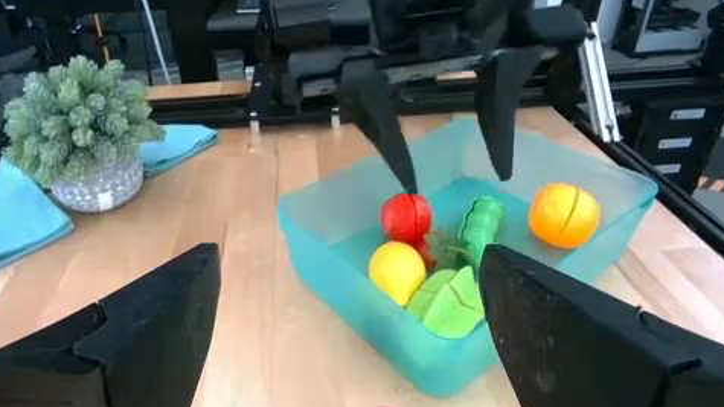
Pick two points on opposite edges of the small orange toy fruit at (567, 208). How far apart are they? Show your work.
Real span: about 5.2 cm
Opposite edges: (550, 244), (578, 188)
Span in pixels = sqrt((578 - 550)^2 + (244 - 188)^2) = 63 px
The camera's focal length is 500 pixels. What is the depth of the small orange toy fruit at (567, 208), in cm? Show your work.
Depth = focal length * real span / span in pixels = 500 * 5.2 / 63 = 41.3 cm
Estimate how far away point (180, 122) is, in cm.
66.2
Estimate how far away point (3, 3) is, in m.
0.94
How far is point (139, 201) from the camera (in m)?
0.52
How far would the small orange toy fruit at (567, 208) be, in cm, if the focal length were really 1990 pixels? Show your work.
Depth = focal length * real span / span in pixels = 1990 * 5.2 / 63 = 164.3 cm
